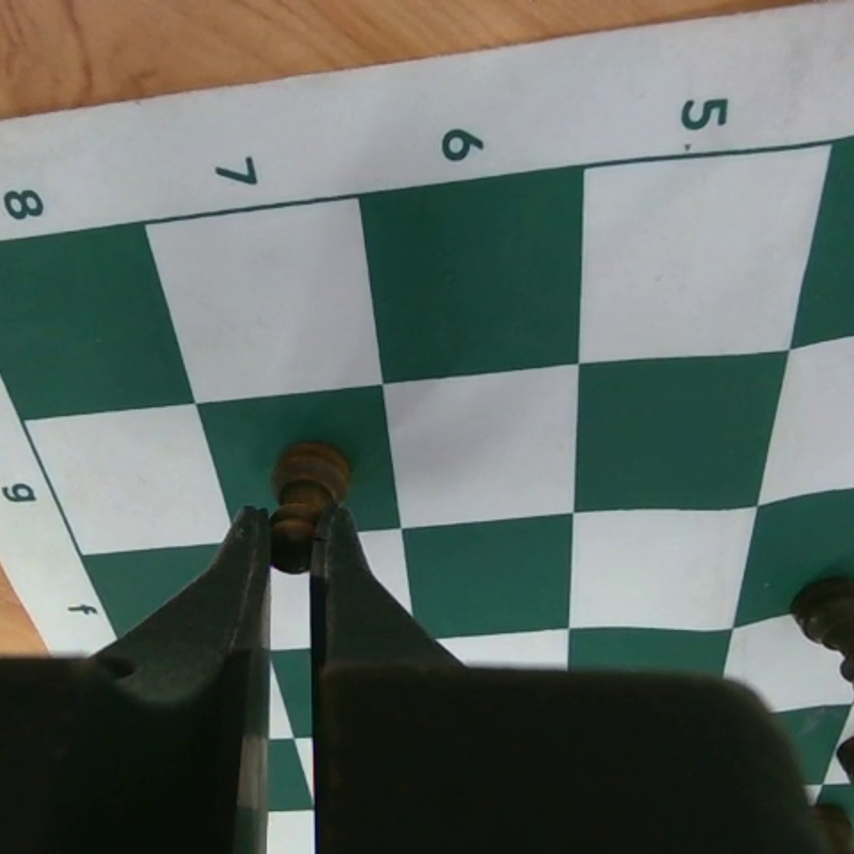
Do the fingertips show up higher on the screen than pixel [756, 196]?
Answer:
no
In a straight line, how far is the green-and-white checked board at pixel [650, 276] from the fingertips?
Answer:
roughly 0.078 meters
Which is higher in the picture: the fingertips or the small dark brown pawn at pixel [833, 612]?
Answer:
the fingertips
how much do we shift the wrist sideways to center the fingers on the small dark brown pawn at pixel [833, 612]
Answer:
right 0.117 meters
